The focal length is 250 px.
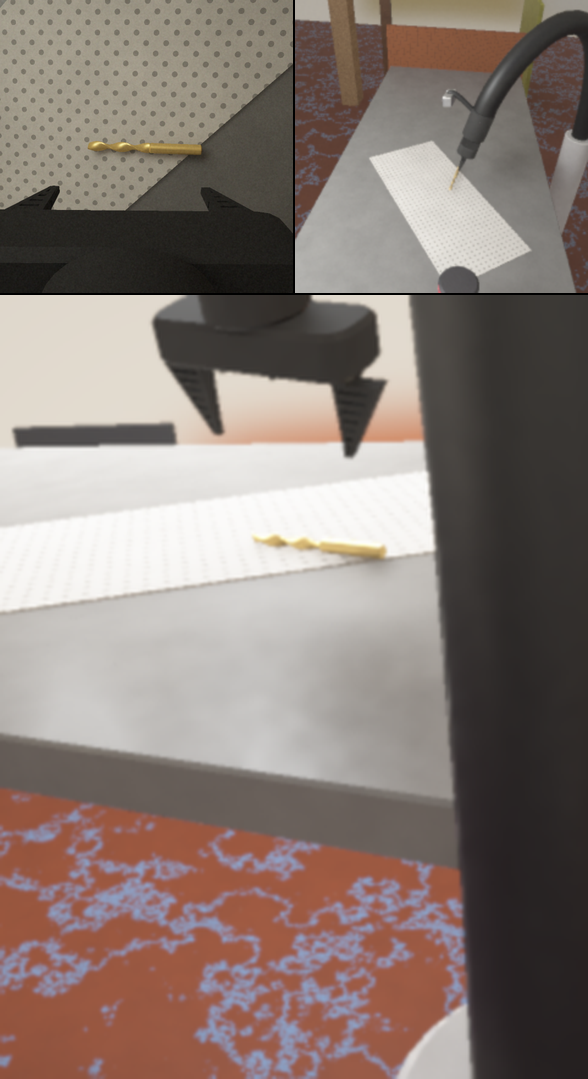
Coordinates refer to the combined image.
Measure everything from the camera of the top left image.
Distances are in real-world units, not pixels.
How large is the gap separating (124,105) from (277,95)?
0.128 m

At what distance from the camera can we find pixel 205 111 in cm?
21.6

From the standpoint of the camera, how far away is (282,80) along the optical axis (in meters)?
0.211

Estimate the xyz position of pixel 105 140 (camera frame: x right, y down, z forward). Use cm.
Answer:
(-3.7, -0.6, 22.3)

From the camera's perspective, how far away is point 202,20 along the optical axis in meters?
0.207

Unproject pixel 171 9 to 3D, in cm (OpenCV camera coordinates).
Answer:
(2.0, -11.2, 20.7)

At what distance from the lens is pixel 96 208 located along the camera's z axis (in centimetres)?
23.2

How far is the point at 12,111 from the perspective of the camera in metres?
0.225

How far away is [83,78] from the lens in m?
0.218

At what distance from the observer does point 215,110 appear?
0.706ft

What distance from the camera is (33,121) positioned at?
225mm

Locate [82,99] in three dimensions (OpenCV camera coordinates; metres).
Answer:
(-0.057, -0.042, 0.220)

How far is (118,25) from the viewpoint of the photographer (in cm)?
21.1
